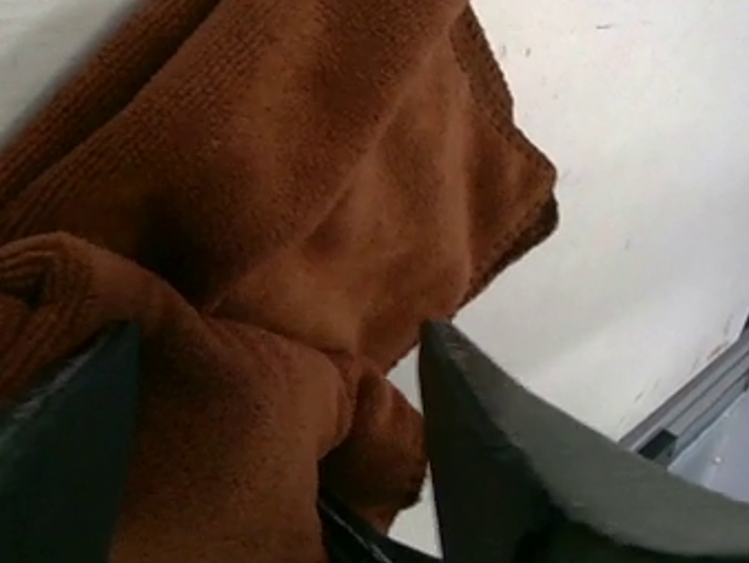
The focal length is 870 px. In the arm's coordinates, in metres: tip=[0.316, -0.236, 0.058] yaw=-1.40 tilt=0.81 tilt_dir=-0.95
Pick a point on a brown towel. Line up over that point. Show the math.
Brown towel: pixel (282, 176)
Spot straight below the gripper: (181, 263)
Error right in the image ≈ 0.022 m
Error up in the image ≈ 0.014 m
Image right, in the arm's axes = (cos(yaw), sin(yaw)) = (cos(-1.40), sin(-1.40)) = (0.170, -0.985)
Image up, in the arm's axes = (-sin(yaw), cos(yaw)) = (0.985, 0.170)
Move = error right * image right + error up * image up = 0.022 * (0.170, -0.985) + 0.014 * (0.985, 0.170) = (0.018, -0.019) m
Target = tip + move = (0.316, -0.236) + (0.018, -0.019) = (0.334, -0.255) m
Length of the move = sqrt(0.018^2 + (-0.019)^2) = 0.026 m
Lined up already (within 0.02 m)? 0.026 >= 0.02, so no
